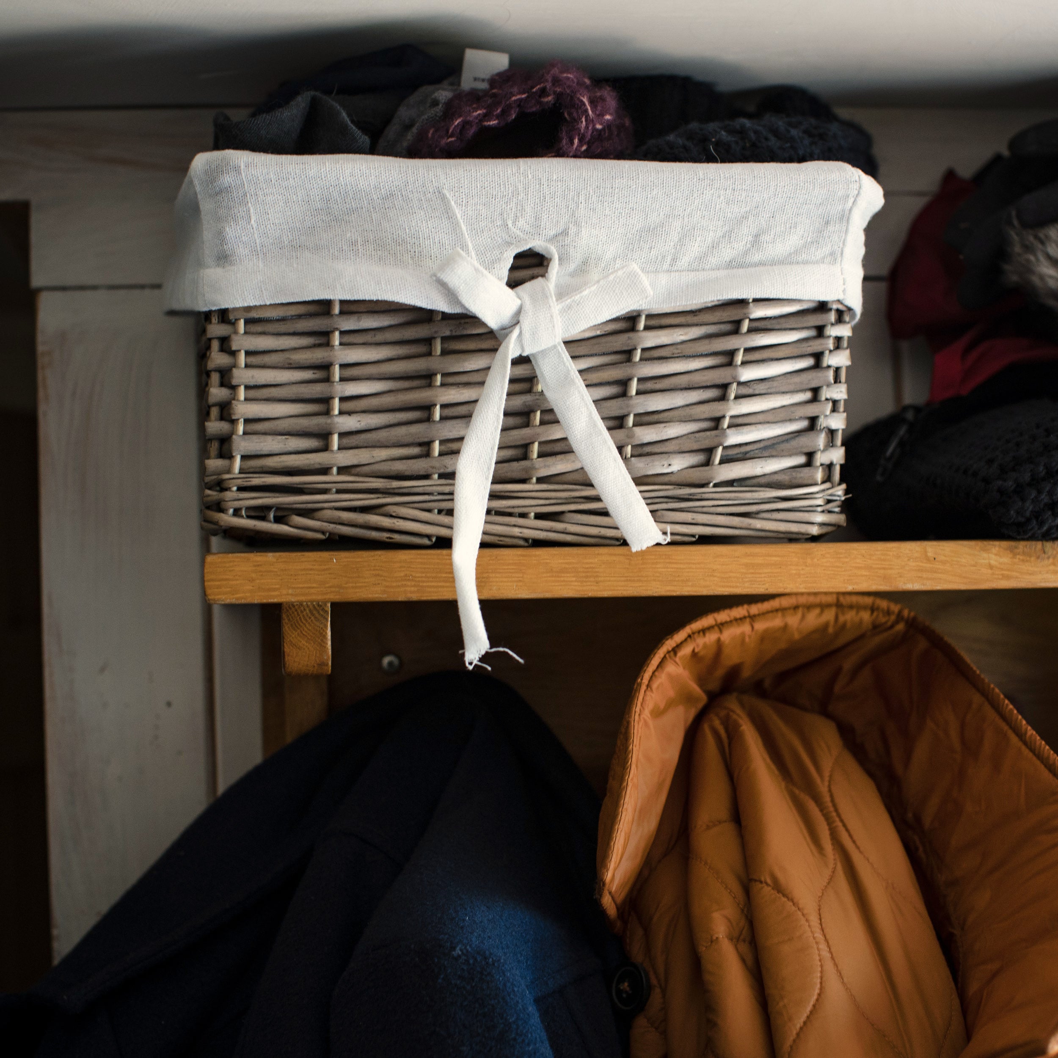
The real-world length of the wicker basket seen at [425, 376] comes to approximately 14.6 inches.
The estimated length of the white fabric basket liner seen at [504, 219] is 15.3 inches.
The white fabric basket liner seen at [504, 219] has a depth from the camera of 25.9 inches.
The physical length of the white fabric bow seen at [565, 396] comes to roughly 8.5 inches.
